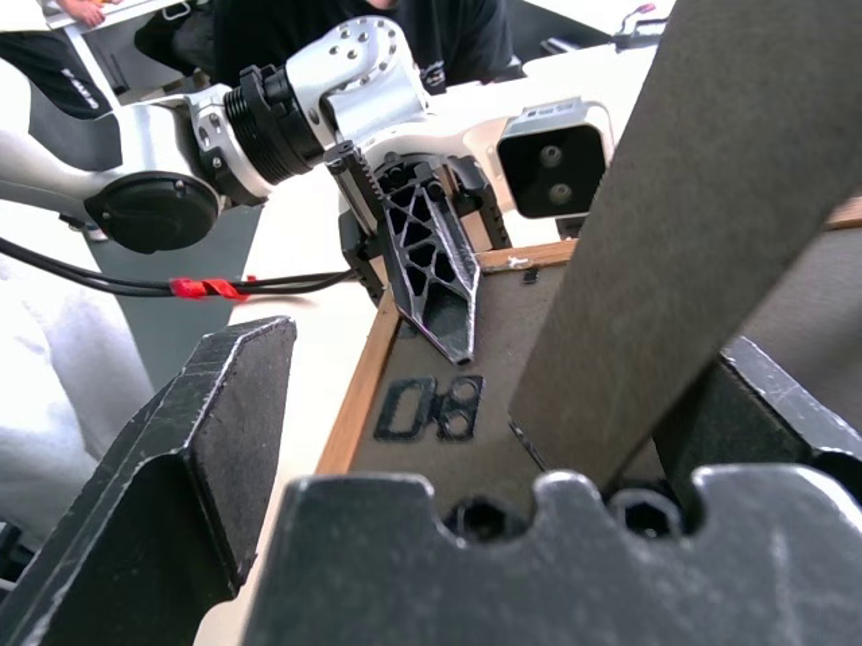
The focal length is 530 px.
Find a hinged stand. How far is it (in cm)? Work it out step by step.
Pixel: (672, 230)
Opposite edges: (600, 189), (789, 267)
Size in the image = √((789 - 600)² + (267 - 189)²) = 204 px
Real size ≈ 2.9 cm
Depth = focal length × real size / size in the image = 530 × 2.9 / 204 = 7.5 cm
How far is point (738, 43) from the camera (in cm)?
6.7
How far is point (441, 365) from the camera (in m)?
0.149
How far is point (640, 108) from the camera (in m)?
0.078
